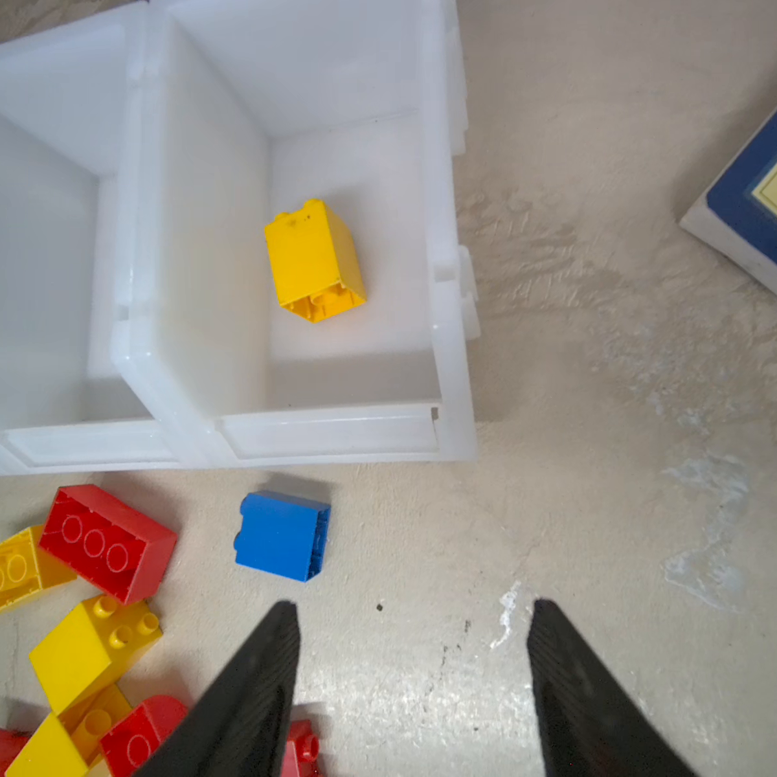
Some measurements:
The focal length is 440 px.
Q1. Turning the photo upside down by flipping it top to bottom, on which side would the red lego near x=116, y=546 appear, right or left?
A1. left

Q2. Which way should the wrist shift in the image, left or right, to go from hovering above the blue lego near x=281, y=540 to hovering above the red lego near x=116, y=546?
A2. left

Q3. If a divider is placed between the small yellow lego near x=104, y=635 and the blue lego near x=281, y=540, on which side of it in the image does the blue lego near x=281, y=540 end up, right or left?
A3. right

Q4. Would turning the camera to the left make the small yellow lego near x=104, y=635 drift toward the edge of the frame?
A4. no

